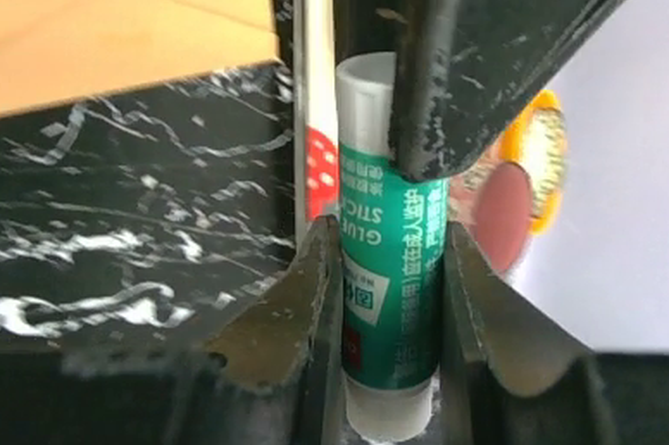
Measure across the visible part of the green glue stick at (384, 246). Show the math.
Physical size: about 1.7 cm
Edges: (341, 247), (443, 245)
Apparent size = sqrt((443 - 341)^2 + (247 - 245)^2) = 102 px
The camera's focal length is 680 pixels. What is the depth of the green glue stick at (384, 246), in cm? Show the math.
Depth = focal length * physical size / apparent size = 680 * 1.7 / 102 = 11.3 cm
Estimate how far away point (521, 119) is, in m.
0.548
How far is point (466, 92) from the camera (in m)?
0.100
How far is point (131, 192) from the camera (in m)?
0.396
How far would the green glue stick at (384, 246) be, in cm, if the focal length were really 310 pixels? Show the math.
Depth = focal length * physical size / apparent size = 310 * 1.7 / 102 = 5.2 cm
